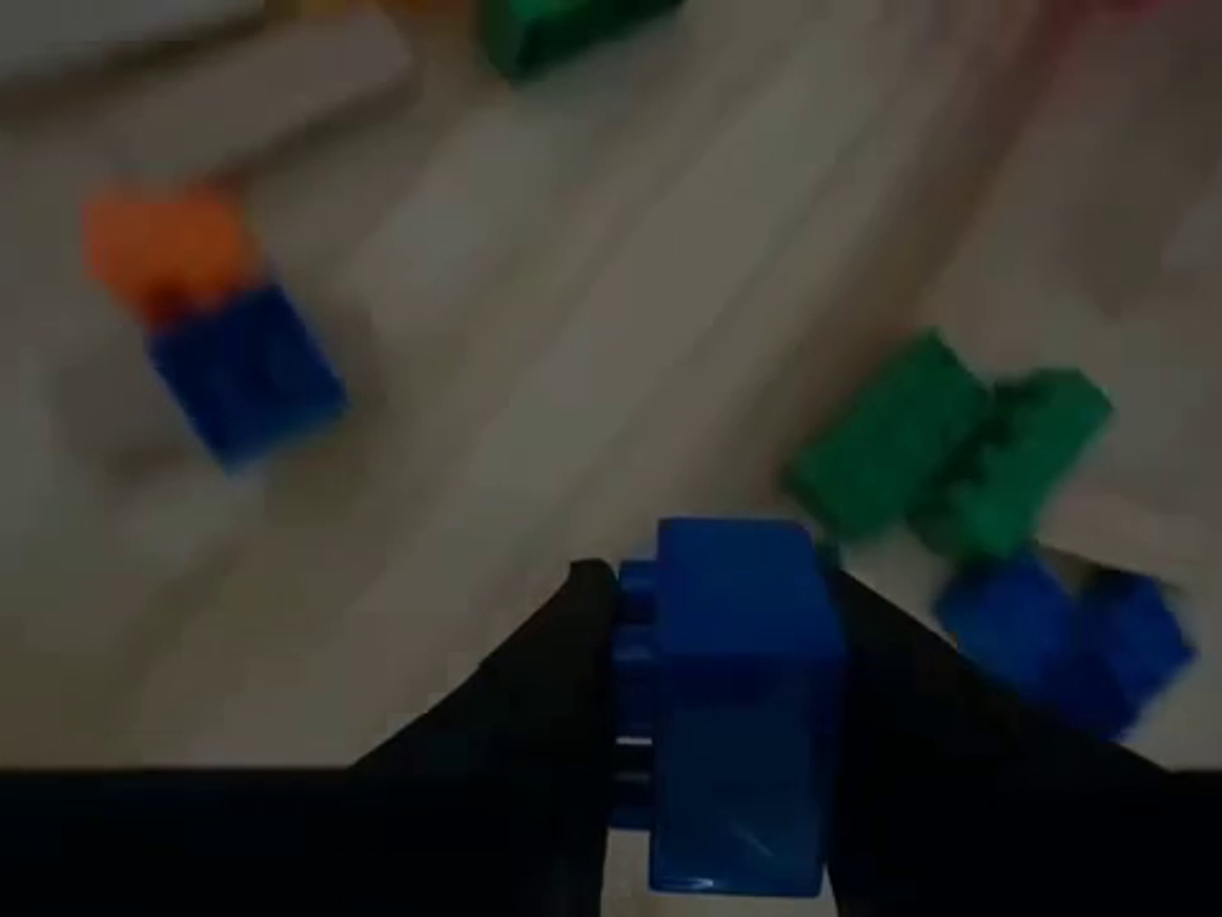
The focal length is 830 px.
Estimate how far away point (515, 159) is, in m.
0.24
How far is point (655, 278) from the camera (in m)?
0.25
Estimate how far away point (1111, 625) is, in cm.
25.8
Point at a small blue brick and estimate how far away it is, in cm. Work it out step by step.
Position in the image: (1006, 615)
Opposite edges: (967, 571), (1057, 661)
Size in the image = sqrt((1057 - 967)**2 + (661 - 571)**2) = 127 px
Actual size ~ 3.7 cm
Depth = focal length * actual size / size in the image = 830 * 3.7 / 127 = 24.2 cm
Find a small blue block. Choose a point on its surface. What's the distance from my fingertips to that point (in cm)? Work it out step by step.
Where the fingertips would meet: at (713, 610), depth ~ 11.0 cm
Small blue block: at (243, 368), depth ~ 18.3 cm
Ahead = object depth - fingertip depth = 18.3 - 11.0 = 7.3 cm
Right of the fingertips ~ -9.8 cm
Down from the fingertips ~ -4.1 cm
Straight-line distance = sqrt(ahead**2 + right**2 + down**2) = sqrt(7.3**2 + (-9.8)**2 + (-4.1)**2) = 12.9 cm
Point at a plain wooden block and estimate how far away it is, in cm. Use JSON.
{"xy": [322, 64], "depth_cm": 21.3}
